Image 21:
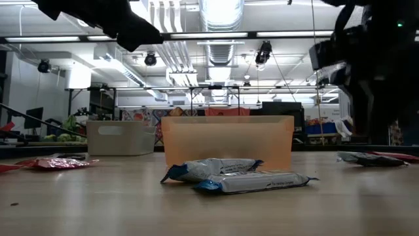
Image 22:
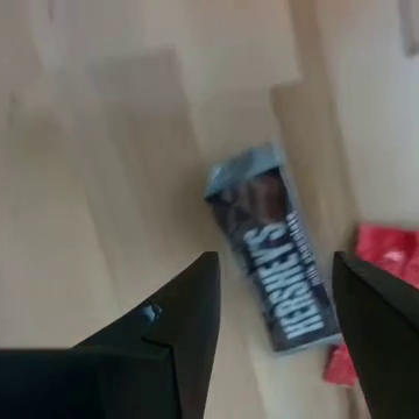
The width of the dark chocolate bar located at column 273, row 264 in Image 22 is 2.6 centimeters.
